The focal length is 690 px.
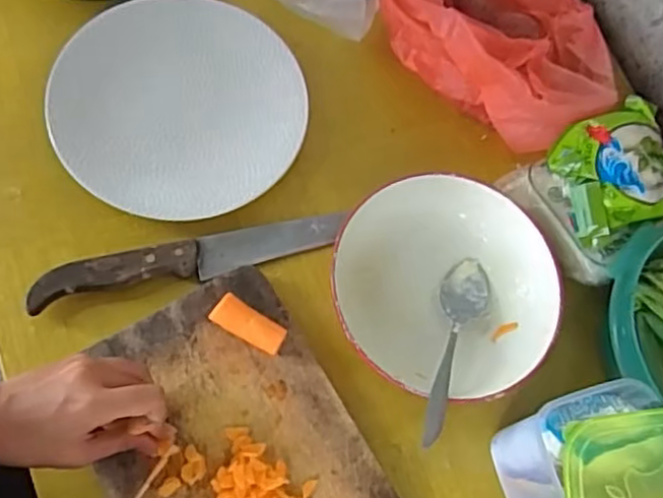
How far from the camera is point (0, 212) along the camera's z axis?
0.536 meters

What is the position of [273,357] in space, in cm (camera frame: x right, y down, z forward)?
(-4.3, 8.0, 51.0)

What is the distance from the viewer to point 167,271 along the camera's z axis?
20.68 inches

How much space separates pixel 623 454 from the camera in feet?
1.432

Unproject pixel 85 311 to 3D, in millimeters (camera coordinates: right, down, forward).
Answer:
(-184, 47, 518)

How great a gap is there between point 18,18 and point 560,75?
1.508 ft

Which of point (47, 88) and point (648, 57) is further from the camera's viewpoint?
point (648, 57)

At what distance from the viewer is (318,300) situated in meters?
0.550

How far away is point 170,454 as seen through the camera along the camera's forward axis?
1.549ft

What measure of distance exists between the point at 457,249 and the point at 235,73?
0.231m

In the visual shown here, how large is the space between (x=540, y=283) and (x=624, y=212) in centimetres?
8.2

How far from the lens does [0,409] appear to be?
0.411 m

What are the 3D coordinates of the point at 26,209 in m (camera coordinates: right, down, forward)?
(-0.237, -0.030, 0.539)

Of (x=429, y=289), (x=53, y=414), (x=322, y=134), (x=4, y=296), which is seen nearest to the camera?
(x=53, y=414)

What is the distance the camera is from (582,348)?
58.8cm

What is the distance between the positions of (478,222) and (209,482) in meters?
0.286

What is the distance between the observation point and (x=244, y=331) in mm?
498

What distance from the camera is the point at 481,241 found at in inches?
22.17

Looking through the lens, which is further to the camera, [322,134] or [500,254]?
[322,134]

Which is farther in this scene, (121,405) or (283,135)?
(283,135)

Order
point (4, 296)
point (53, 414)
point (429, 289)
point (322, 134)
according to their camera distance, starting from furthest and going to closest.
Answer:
point (322, 134) → point (429, 289) → point (4, 296) → point (53, 414)

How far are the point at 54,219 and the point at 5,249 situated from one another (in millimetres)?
42

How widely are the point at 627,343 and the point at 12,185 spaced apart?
499mm
